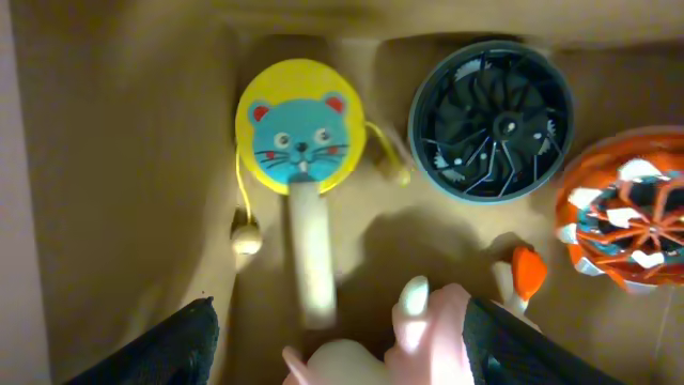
Quick check: width of the dark finned disc in centimeters? Answer in a sentence. Edge to edge, the dark finned disc spans 5.3 cm.
From where this photo was taken, how far away is the yellow rattle drum in centimeters? Answer in a sentence. The distance between the camera and the yellow rattle drum comes out to 13.2 cm.
